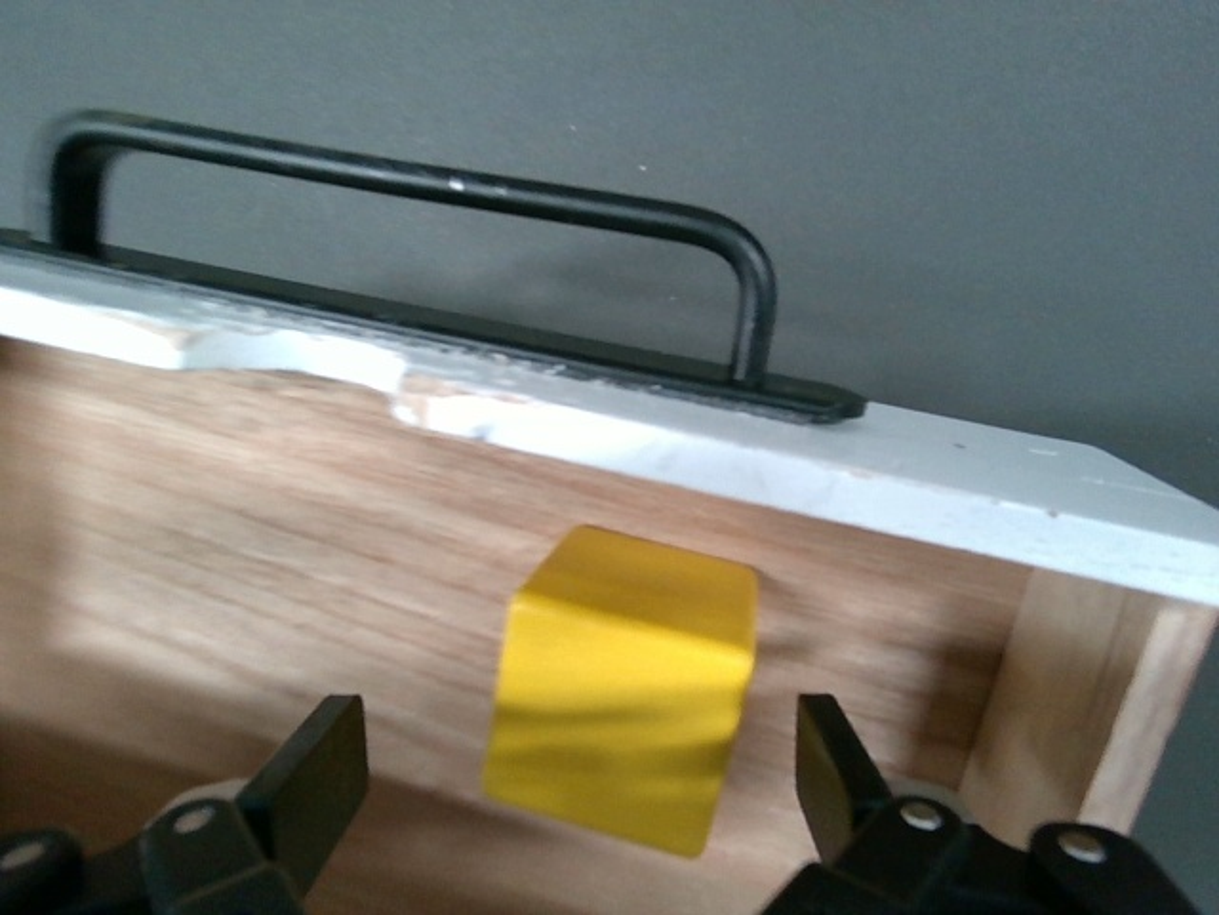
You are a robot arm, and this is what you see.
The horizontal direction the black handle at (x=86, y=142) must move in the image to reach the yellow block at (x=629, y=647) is right.
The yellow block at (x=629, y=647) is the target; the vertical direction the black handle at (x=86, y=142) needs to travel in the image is down.
